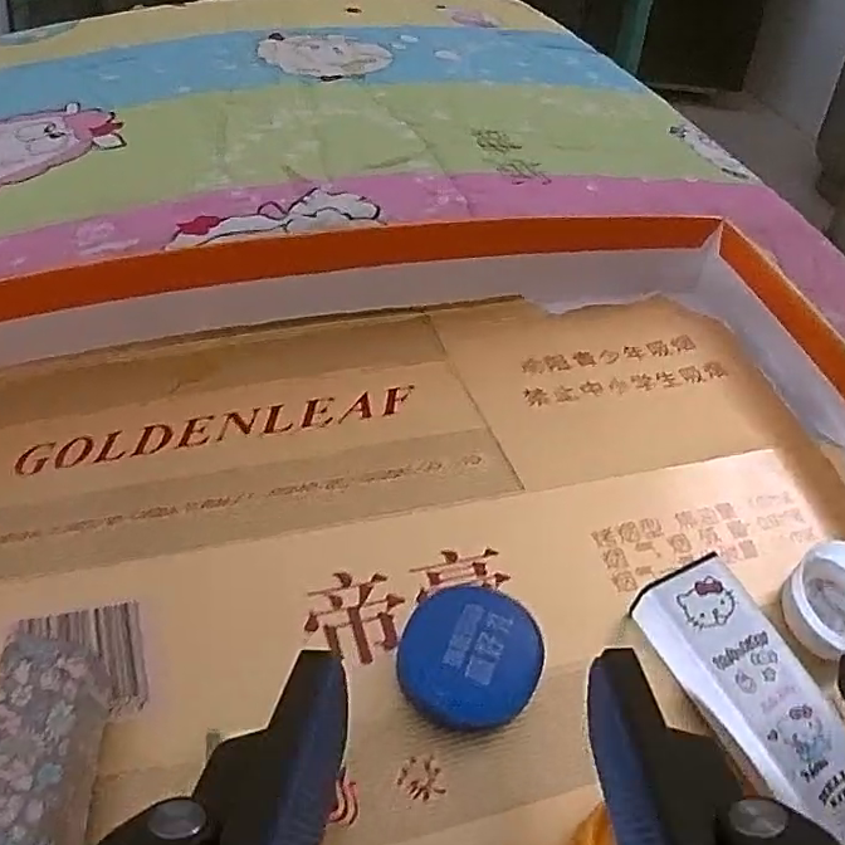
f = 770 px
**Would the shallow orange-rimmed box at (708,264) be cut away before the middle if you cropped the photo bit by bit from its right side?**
yes

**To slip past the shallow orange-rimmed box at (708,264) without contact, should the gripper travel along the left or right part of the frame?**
left

